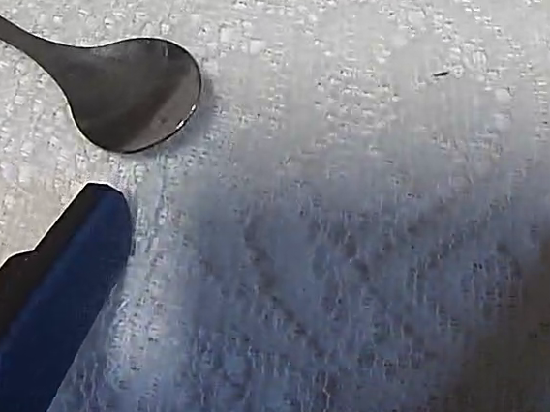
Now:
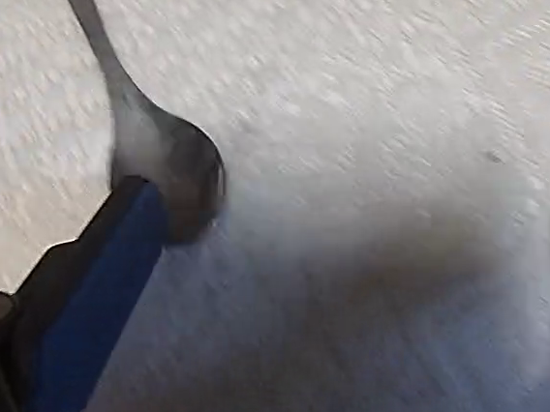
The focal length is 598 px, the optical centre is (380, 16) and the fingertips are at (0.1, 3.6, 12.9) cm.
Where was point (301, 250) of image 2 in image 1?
[242, 220]
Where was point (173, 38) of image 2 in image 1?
[81, 21]
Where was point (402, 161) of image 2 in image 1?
[340, 99]
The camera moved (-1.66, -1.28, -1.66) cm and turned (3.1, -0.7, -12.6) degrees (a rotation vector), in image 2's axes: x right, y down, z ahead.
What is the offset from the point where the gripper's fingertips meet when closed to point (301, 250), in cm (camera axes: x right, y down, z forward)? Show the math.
Same point in image 1: (242, 220)
Lens distortion: significant, but it mostly cancels in the depth
With the camera's turn undone = (242, 220) rotated by (-3.1, 0.7, 12.6) degrees = (202, 221)
Shift in x = 202 − 301 = -99 px
Pixels from centre = 202 − 380 = -178 px
Depth = (focal length × move right − pixels from centre × move ahead) / shift = (598 × (-1.66) − (-178) × (-1.66)) / (-99) = (-992.68 − 295.48) / (-99) = -1288.16 / (-99) = 13.0 cm
Right of the camera ≈ -1.8 cm
Down from the camera ≈ 5.4 cm
From the fingertips = (right, down, depth) − fingertips = (-1.8, 5.4, 13.0) − (0.1, 3.6, 12.9) = (-1.9, 1.8, 0.1) cm
Between the fingers? maybe
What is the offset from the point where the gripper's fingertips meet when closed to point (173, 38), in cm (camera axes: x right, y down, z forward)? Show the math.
Same point in image 1: (81, 21)
Lens distortion: too large to triangulate
Depth ≈ 15.0 cm
Right of the camera ≈ -5.4 cm
Down from the camera ≈ 0.6 cm
From the fingertips = (right, down, depth) − fingertips = (-5.4, 0.6, 15.0) − (0.1, 3.6, 12.9) = (-5.5, -3.0, 2.1) cm
Between the fingers? no
